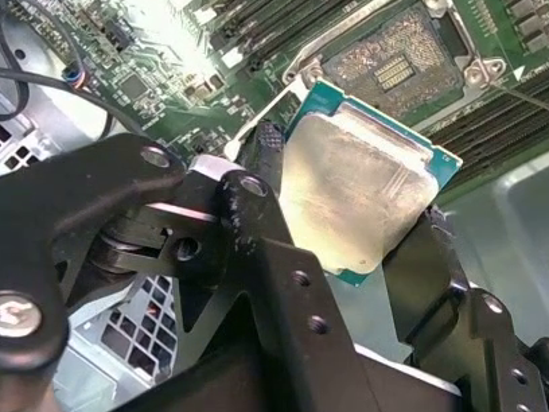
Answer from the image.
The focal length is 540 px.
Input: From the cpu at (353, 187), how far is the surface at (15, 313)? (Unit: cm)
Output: About 9.5 cm.
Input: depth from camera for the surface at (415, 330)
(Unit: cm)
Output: About 12.6 cm.
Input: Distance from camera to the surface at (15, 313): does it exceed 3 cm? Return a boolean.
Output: True
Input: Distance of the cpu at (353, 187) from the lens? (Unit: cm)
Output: About 14.2 cm.
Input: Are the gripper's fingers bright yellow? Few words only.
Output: No, they're black.
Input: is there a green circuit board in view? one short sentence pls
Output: Yes, there's a green circuit board in view.
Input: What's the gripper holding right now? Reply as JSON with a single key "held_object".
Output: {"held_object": "cpu"}
